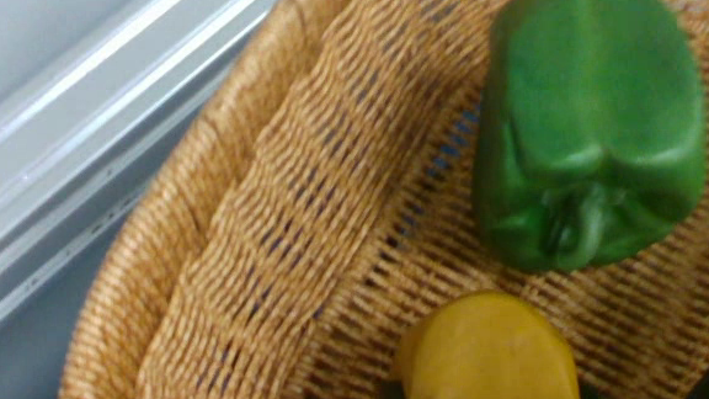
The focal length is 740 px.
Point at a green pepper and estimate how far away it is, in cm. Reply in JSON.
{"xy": [590, 121], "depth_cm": 22.0}
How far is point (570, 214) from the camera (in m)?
0.24
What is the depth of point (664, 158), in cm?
21.5
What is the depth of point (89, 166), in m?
0.34
